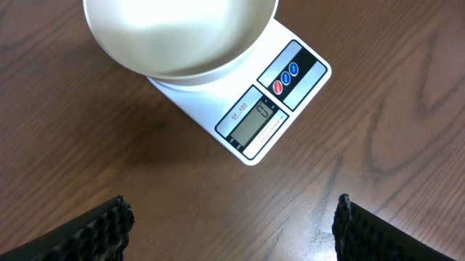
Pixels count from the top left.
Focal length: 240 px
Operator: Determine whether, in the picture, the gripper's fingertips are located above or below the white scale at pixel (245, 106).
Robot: Below.
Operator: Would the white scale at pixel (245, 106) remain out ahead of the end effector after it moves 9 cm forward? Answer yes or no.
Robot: Yes.
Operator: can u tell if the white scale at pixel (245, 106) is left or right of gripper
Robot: Right.
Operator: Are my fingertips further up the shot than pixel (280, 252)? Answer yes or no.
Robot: Yes.
